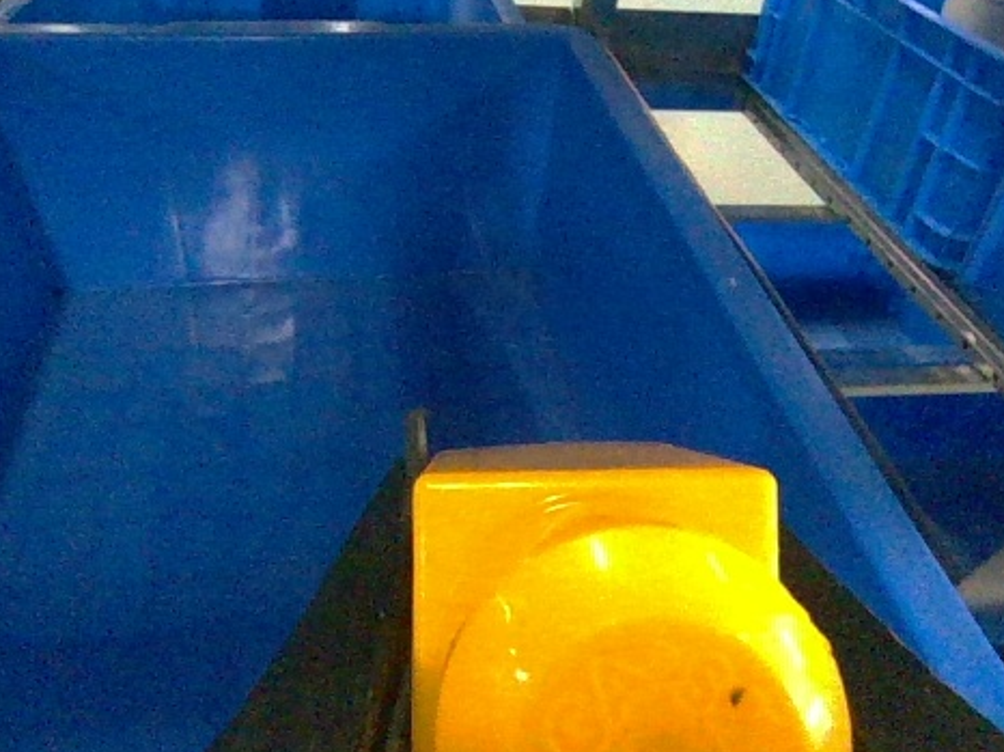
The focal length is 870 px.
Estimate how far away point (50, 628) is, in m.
0.39
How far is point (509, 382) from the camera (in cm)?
51.8
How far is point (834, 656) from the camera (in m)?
0.07
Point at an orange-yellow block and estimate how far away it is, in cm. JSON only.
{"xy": [612, 641], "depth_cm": 5.9}
